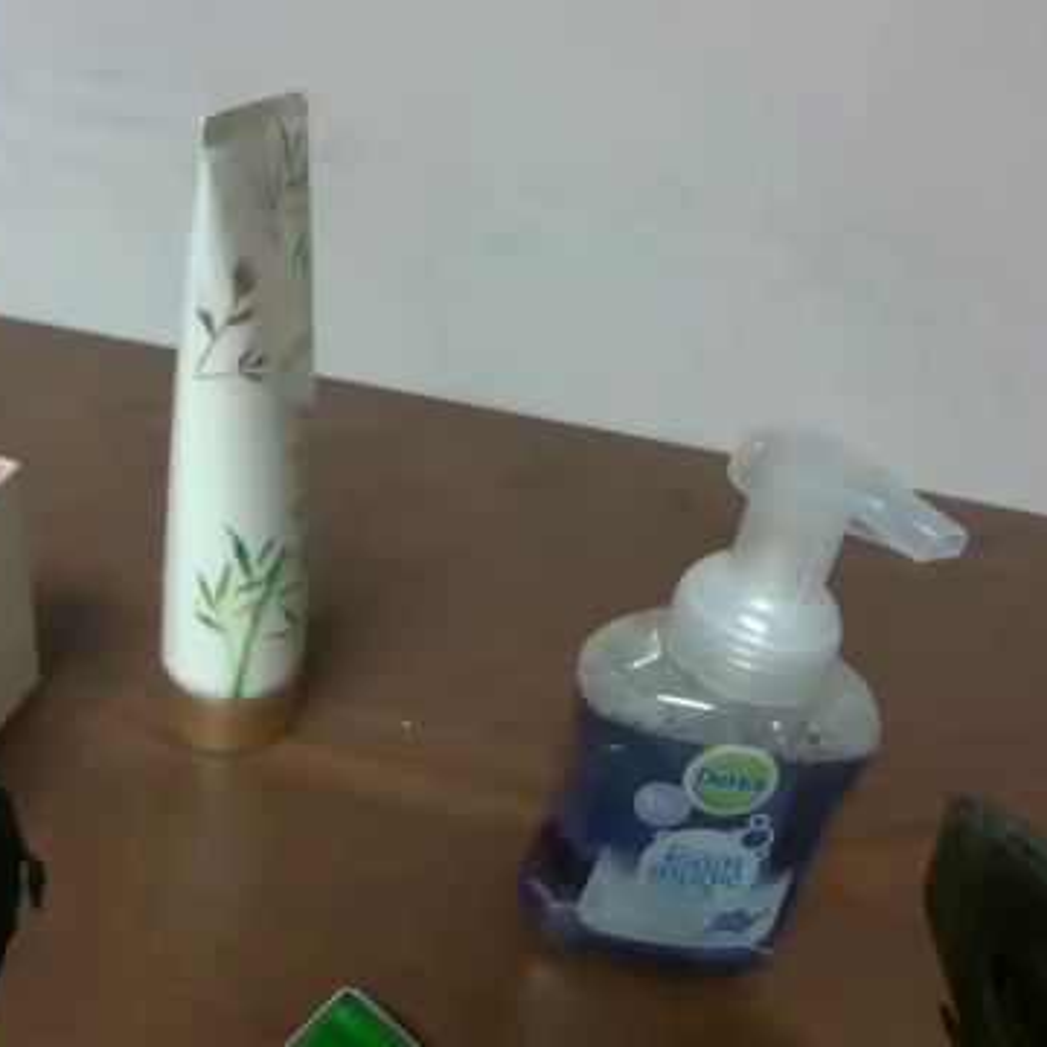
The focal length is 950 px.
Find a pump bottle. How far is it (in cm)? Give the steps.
Pixel: (719, 786)
Opposite edges: (590, 637), (861, 773)
Span in pixels = sqrt((861 - 590)^2 + (773 - 637)^2) = 303 px
True span ≈ 7.6 cm
Depth = focal length * true span / span in pixels = 950 * 7.6 / 303 = 23.8 cm
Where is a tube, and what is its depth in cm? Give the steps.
Pixel: (242, 437)
Opposite edges: (171, 418), (302, 423)
Span in pixels = sqrt((302 - 171)^2 + (423 - 418)^2) = 131 px
True span ≈ 3.7 cm
Depth = focal length * true span / span in pixels = 950 * 3.7 / 131 = 26.8 cm
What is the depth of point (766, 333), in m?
0.566
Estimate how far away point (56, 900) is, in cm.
27.1
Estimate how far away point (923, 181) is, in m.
0.514
